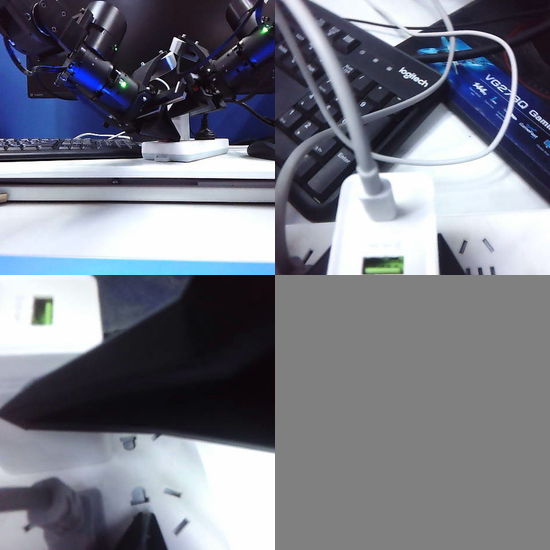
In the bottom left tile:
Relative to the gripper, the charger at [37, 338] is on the left.
